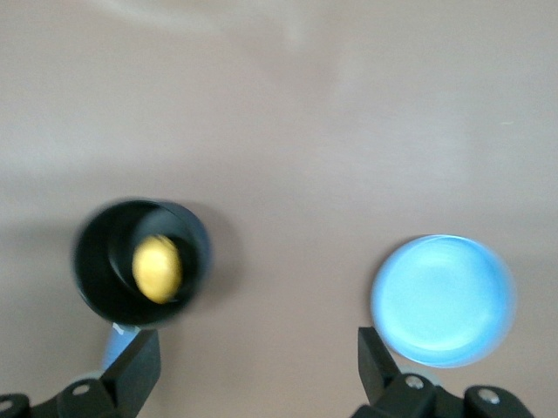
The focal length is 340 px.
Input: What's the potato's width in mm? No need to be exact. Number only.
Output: 66
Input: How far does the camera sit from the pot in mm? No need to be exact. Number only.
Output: 465
